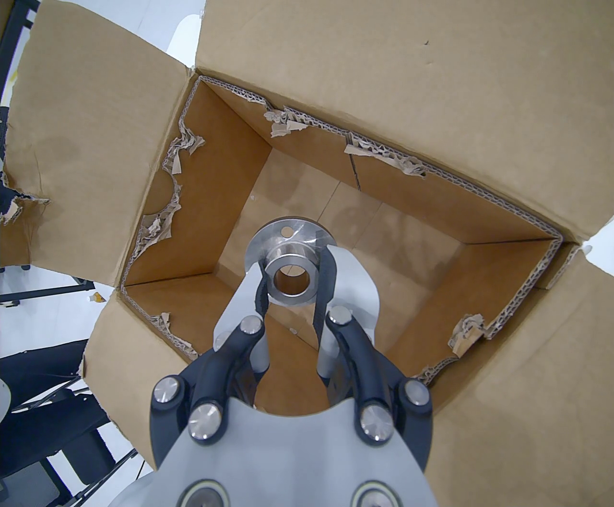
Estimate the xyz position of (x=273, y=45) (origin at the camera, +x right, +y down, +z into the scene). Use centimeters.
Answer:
(-2.0, -15.0, 15.4)

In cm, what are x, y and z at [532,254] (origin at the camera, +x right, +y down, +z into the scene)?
(14.3, -0.3, 13.7)

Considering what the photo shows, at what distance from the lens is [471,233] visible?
21.0 centimetres

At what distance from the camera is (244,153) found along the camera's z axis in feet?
0.985

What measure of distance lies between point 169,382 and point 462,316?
0.191 meters

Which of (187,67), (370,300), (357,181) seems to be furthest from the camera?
(357,181)

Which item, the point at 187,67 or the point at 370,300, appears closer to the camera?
the point at 370,300

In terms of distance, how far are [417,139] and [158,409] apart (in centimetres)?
17.1

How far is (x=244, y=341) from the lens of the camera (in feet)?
0.266

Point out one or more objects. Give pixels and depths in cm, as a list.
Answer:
- metal flange (307, 230): 12.5 cm

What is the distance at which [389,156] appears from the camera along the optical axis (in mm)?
150

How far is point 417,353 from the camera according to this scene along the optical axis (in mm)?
213

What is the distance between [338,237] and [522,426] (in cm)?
24.1

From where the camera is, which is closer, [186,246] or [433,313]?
[433,313]

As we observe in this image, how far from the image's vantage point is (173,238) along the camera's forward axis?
27.5 cm

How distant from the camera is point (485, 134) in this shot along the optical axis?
11.9 cm

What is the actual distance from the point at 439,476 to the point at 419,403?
0.139 m

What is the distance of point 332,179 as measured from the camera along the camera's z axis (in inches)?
12.46
